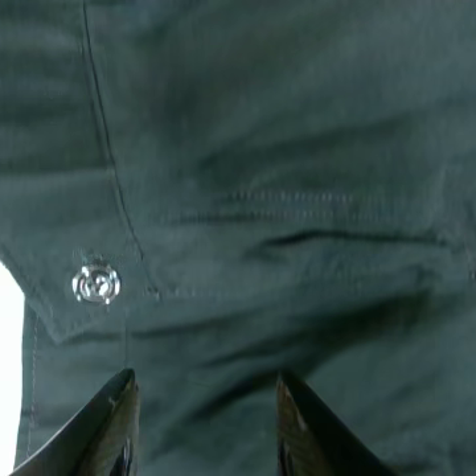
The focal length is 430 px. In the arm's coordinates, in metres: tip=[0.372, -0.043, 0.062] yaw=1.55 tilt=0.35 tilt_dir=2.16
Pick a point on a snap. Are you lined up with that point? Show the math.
Snap: at (98, 283)
Spot straight below the gripper: (151, 275)
Error right in the image: about -0.020 m
Error up in the image: about 0.000 m
Image right, in the arm's axes = (cos(yaw), sin(yaw)) = (cos(1.55), sin(1.55)) = (0.021, 1.000)
Image up, in the arm's axes = (-sin(yaw), cos(yaw)) = (-1.000, 0.021)
Move = error right * image right + error up * image up = -0.020 * (0.021, 1.000) + 0.000 * (-1.000, 0.021) = (0.000, -0.020) m
New position = tip + move = (0.372, -0.043) + (0.000, -0.020) = (0.372, -0.063) m
Length of the move = sqrt(0.000^2 + (-0.020)^2) = 0.02000 m
Lined up (within 0.02 m)? 0.02000 >= 0.02, so no
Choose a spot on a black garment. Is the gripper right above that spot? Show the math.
Black garment: at (343, 198)
Spot straight below the gripper: (151, 275)
Error right in the image: about 0.082 m
Error up in the image: about 0.028 m
Image right, in the arm's axes = (cos(yaw), sin(yaw)) = (cos(1.55), sin(1.55)) = (0.021, 1.000)
Image up, in the arm's axes = (-sin(yaw), cos(yaw)) = (-1.000, 0.021)
Move = error right * image right + error up * image up = 0.082 * (0.021, 1.000) + 0.028 * (-1.000, 0.021) = (-0.026, 0.083) m
New position = tip + move = (0.372, -0.043) + (-0.026, 0.083) = (0.346, 0.040) m
Length of the move = sqrt((-0.026)^2 + 0.083^2) = 0.087 m
Lined up (within 0.02 m)? 0.087 >= 0.02, so no
